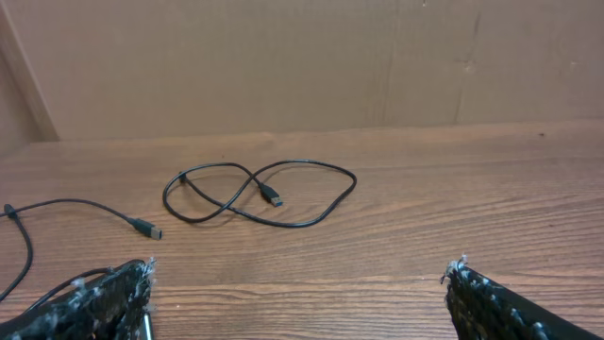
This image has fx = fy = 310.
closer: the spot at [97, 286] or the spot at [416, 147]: the spot at [97, 286]
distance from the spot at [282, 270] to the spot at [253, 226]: 3.2 inches
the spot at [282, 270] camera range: 12.3 inches
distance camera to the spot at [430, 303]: 10.7 inches
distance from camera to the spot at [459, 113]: 23.9 inches
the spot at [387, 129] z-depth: 23.9 inches
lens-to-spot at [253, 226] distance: 14.7 inches
